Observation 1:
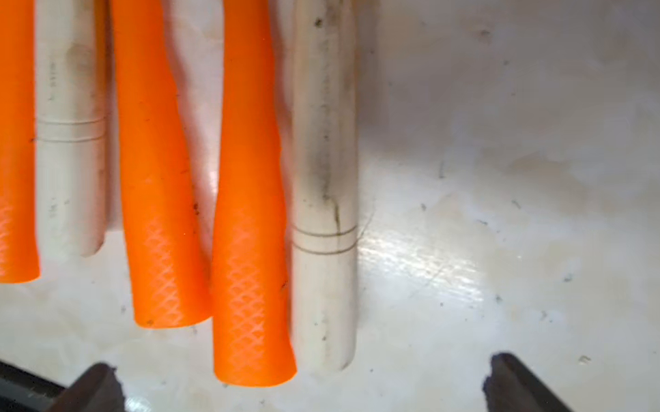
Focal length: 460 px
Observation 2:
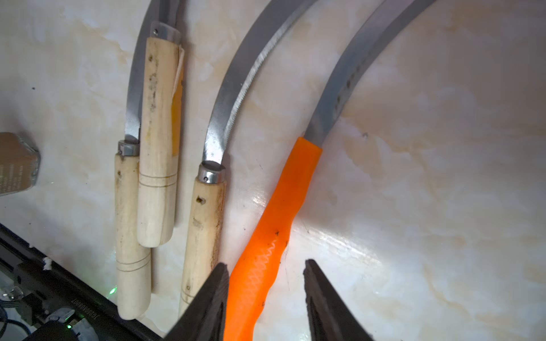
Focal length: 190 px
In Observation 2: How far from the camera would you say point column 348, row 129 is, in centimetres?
About 11.0 cm from the camera.
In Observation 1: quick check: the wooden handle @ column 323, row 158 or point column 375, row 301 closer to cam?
The wooden handle @ column 323, row 158, I think.
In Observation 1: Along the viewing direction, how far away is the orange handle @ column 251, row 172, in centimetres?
I'd say 16.8 cm.
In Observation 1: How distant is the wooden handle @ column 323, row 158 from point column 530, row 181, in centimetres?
Approximately 7.6 cm.
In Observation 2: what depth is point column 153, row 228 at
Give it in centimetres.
Estimated at 13.2 cm.
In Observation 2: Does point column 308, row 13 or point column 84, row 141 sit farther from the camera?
Point column 84, row 141 is farther.
